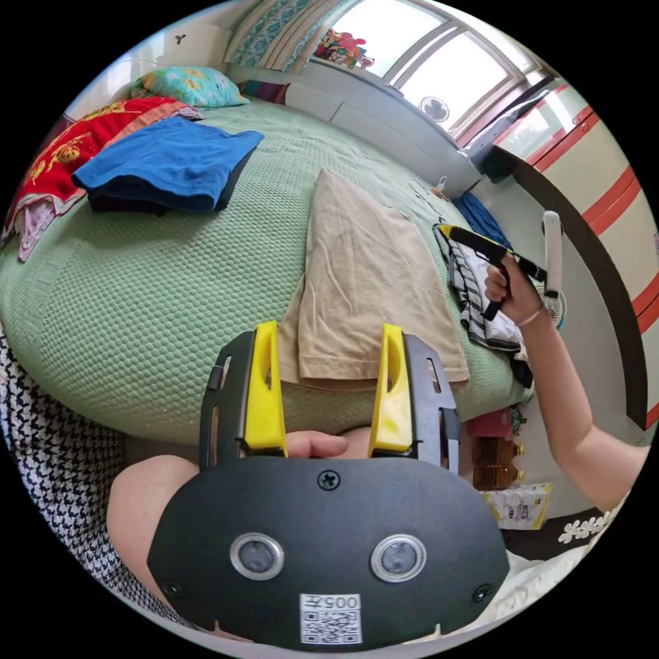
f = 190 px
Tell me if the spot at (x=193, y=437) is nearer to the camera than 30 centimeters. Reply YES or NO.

YES

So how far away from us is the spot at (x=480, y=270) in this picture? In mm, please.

546

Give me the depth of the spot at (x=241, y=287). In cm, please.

23.7

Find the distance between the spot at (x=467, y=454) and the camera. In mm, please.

1254

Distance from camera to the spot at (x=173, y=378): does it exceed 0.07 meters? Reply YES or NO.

YES

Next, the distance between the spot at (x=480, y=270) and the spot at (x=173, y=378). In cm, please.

84.6

